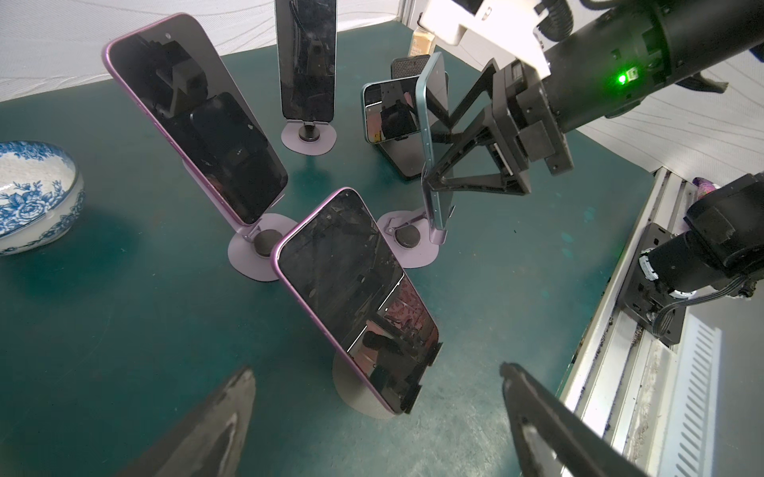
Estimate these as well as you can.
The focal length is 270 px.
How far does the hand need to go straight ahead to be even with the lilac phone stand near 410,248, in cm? 23.2 centimetres
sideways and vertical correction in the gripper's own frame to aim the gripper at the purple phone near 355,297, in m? left: 0.012 metres, then down: 0.025 metres
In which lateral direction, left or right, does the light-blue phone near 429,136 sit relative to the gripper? right
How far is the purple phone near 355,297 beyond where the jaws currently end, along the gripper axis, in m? 0.073 metres
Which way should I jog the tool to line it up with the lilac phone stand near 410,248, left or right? right
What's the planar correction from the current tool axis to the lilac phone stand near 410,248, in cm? right: 4.6 centimetres, then down: 8.5 centimetres
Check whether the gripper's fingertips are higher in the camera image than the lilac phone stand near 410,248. no
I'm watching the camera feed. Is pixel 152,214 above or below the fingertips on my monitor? above
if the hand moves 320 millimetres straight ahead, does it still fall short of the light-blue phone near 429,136 no
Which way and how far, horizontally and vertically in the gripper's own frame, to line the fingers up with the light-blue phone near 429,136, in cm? right: 5.0 centimetres, then up: 5.0 centimetres
